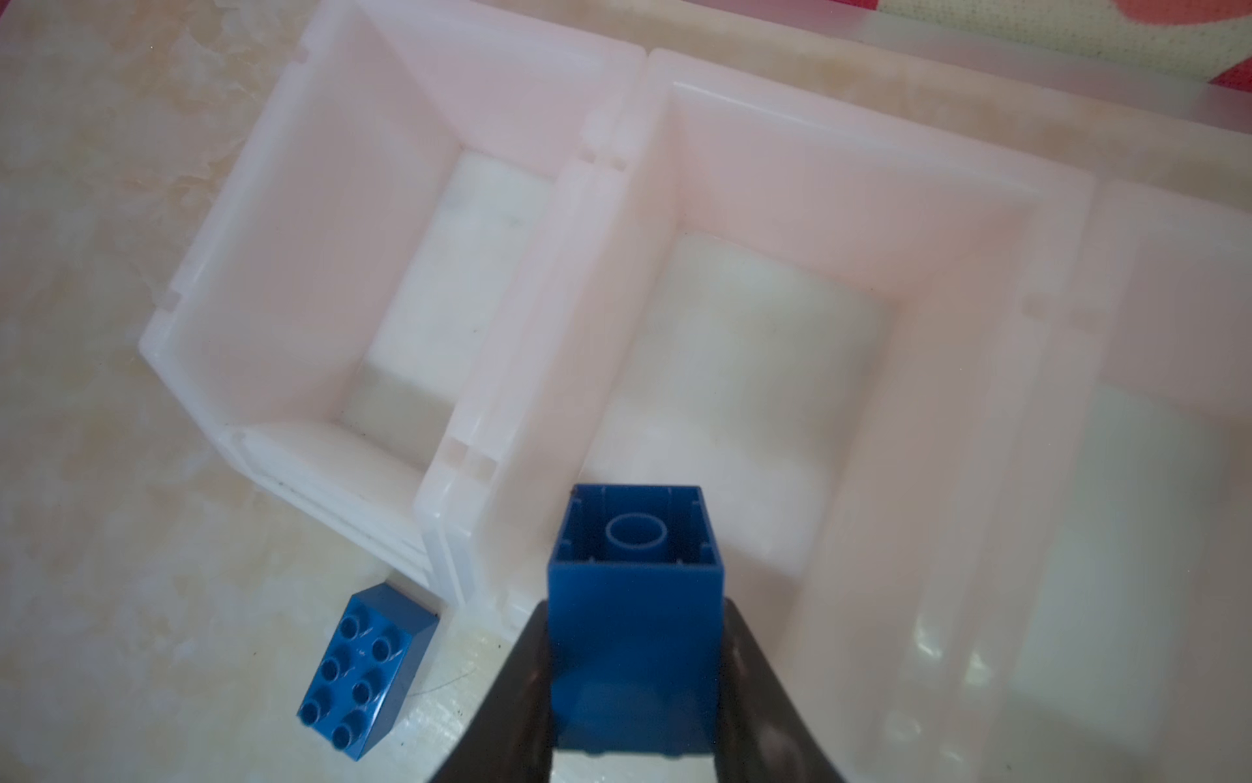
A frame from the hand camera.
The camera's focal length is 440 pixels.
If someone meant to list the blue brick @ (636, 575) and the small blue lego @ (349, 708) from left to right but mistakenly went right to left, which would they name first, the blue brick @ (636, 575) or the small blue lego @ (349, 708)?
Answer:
the blue brick
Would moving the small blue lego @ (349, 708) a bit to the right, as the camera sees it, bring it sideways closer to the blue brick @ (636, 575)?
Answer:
yes
